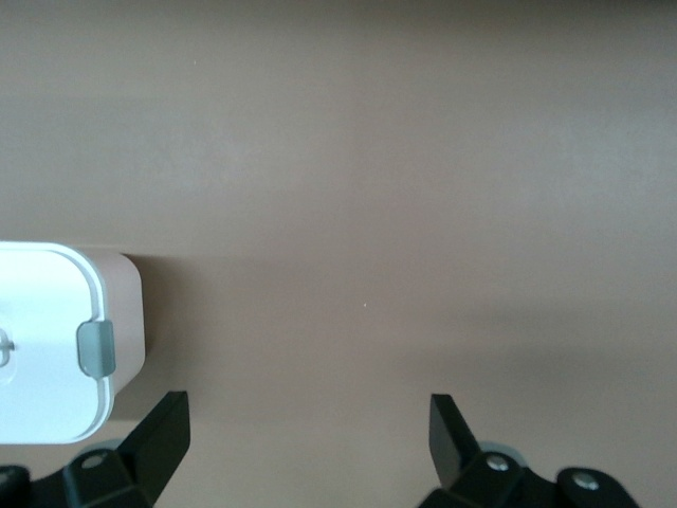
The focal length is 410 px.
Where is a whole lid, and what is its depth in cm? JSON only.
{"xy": [57, 346], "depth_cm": 46.0}
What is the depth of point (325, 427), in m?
0.62
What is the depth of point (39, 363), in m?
0.46
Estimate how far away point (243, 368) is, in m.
0.61
